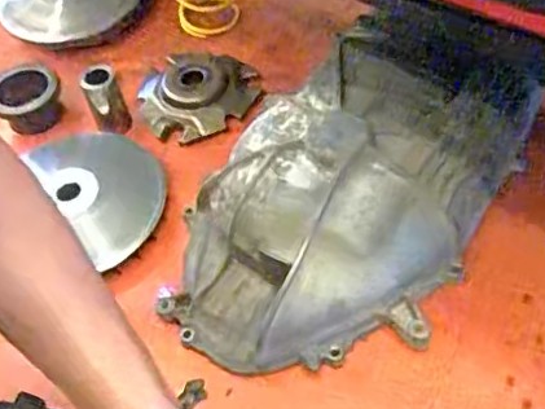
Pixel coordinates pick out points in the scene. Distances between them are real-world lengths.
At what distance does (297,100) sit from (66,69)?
12.00 inches

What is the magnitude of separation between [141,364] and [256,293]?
0.603 ft

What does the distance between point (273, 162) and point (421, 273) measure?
0.458 feet

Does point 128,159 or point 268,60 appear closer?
point 128,159

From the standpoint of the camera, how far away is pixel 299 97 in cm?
59.9

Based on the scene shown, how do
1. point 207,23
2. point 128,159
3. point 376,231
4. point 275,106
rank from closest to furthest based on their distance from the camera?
1. point 376,231
2. point 275,106
3. point 128,159
4. point 207,23

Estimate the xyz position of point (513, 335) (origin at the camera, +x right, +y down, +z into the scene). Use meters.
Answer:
(0.184, 0.100, 0.552)

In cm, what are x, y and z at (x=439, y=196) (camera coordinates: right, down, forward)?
(12.5, -0.6, 53.9)

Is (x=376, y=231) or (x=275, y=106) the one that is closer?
(x=376, y=231)

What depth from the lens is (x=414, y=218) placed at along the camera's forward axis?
20.74 inches

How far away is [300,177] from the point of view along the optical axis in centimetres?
54.7

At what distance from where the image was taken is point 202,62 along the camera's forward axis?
0.74 metres

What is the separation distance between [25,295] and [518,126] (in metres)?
0.43

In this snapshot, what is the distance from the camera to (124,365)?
38.3 centimetres

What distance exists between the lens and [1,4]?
2.688ft

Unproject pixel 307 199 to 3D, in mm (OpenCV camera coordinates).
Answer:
(26, -3, 536)

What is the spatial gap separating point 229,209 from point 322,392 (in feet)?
0.52

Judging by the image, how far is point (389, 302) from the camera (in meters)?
0.53

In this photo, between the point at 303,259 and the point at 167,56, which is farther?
the point at 167,56

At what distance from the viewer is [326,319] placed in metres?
0.52

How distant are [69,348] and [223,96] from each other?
0.38 metres

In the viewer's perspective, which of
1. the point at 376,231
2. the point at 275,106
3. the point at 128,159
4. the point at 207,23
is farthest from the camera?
the point at 207,23

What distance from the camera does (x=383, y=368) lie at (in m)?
0.54
